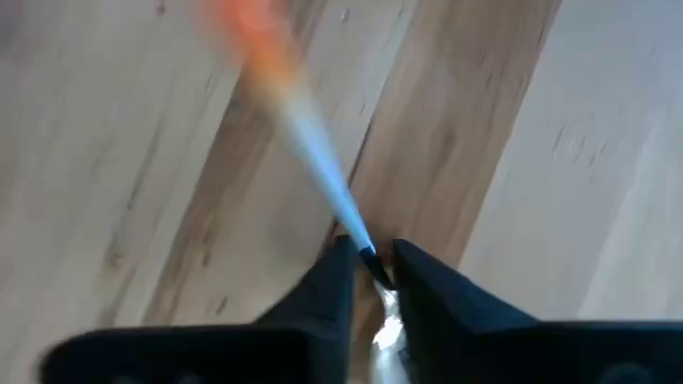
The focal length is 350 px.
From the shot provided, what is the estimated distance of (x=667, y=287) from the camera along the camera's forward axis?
0.110 m

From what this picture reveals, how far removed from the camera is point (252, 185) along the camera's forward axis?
3.88 inches

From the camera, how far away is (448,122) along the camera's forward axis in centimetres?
10.1

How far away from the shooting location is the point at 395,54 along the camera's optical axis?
101 millimetres

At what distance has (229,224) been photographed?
0.099 m

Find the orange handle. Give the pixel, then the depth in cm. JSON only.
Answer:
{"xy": [248, 38], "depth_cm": 9.6}

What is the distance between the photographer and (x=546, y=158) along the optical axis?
105 millimetres

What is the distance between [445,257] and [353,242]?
0.028 meters

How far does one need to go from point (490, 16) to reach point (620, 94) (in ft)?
0.156

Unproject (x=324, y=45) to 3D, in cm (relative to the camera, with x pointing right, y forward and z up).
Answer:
(-0.7, 9.9, 4.3)

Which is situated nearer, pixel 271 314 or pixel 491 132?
pixel 271 314

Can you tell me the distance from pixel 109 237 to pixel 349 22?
0.093 m

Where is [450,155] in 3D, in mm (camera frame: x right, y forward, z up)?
(30, 102, 11)

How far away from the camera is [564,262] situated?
0.108 metres

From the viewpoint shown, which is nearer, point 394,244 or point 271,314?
point 271,314

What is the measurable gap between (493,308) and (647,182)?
0.278 feet

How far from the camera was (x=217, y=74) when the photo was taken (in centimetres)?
9.6

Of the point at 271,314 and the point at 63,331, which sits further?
the point at 63,331
